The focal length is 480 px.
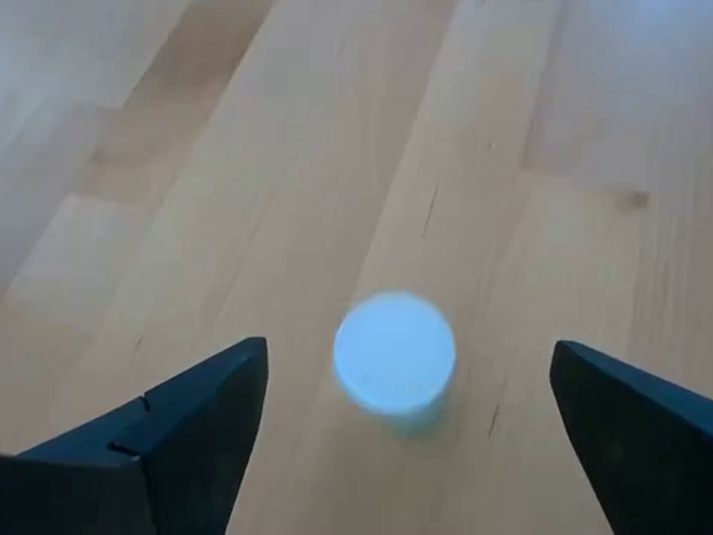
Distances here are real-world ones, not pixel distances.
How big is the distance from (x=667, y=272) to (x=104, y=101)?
25.9 centimetres

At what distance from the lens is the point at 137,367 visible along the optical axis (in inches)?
7.00

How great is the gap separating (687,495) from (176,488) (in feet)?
0.225

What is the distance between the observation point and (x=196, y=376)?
0.260ft

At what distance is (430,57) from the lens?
22.1 centimetres

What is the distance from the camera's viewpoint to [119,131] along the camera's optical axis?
0.229 metres

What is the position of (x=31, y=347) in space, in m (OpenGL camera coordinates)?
(-0.127, -0.031, -0.188)

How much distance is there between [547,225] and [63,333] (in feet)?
0.627

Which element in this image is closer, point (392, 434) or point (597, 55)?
point (392, 434)

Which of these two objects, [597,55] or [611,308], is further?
[597,55]

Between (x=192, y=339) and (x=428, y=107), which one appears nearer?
(x=192, y=339)

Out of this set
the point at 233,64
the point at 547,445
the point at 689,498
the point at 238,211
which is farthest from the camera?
the point at 233,64

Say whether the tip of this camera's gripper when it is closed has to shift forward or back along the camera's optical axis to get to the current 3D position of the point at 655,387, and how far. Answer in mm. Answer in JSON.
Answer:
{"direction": "back", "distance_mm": 33}

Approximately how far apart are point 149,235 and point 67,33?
0.151m

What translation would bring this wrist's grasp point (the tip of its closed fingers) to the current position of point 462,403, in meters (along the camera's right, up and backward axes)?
(0.023, -0.024, -0.047)

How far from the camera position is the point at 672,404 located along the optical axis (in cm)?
6.9

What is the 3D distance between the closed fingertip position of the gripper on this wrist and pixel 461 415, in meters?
0.058

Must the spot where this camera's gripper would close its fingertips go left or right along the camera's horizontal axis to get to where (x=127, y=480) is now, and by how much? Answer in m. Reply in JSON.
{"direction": "left", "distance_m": 0.037}

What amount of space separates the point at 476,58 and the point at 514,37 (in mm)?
21

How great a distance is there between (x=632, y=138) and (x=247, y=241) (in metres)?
0.158

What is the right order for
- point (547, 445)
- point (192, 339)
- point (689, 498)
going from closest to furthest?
point (689, 498), point (547, 445), point (192, 339)

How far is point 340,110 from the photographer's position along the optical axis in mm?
215

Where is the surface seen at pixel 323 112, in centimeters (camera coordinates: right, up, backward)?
(-1.5, 6.9, -21.6)

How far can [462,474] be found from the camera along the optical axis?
148mm

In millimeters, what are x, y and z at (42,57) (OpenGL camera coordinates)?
(-170, 114, -260)

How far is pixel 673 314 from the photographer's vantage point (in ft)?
0.520

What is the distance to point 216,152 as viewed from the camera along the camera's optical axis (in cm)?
21.5
